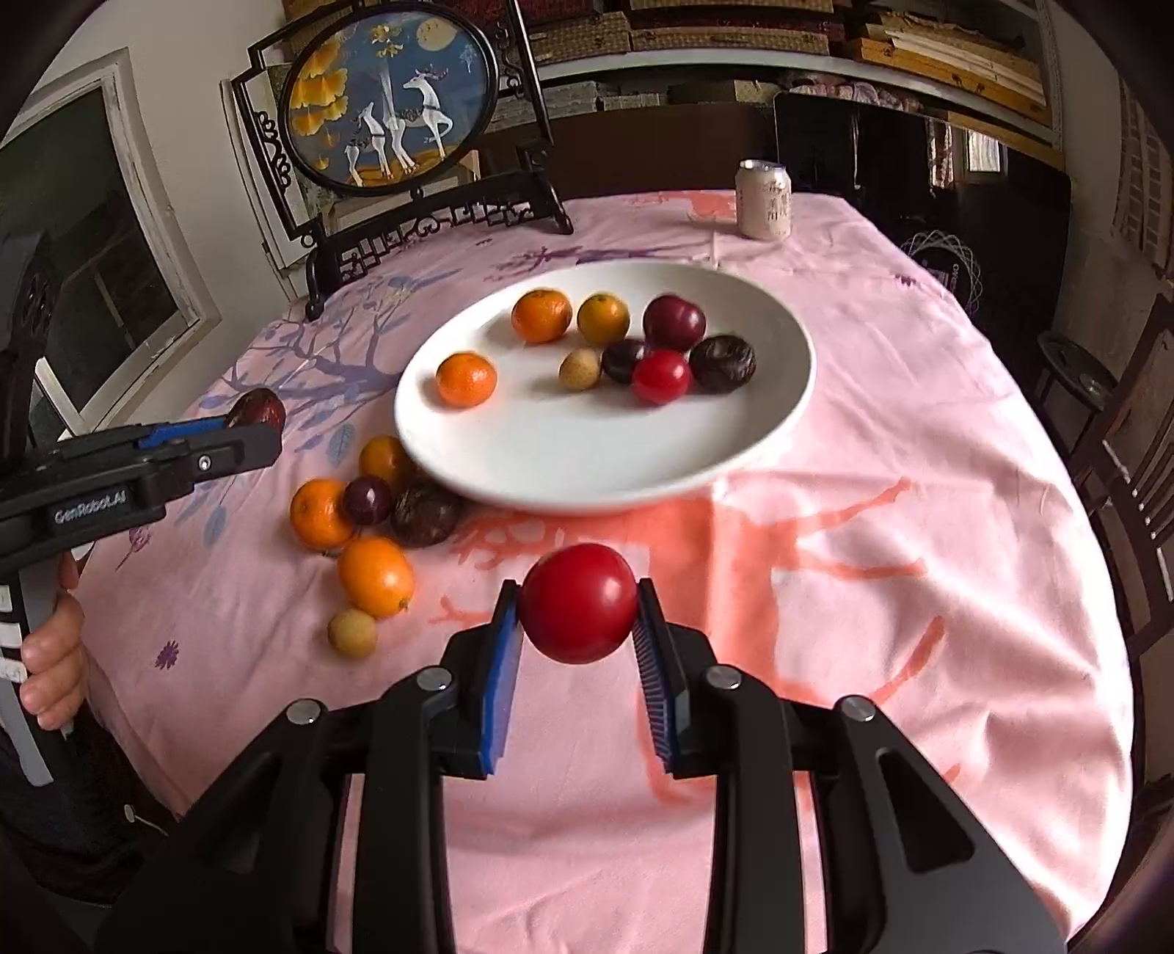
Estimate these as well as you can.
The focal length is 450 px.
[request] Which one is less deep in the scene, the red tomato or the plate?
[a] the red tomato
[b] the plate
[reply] a
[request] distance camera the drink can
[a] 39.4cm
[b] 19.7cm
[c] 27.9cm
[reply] a
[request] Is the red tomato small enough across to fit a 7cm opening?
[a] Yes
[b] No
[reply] a
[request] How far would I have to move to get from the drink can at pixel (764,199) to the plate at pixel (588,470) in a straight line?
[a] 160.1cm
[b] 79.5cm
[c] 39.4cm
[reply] c
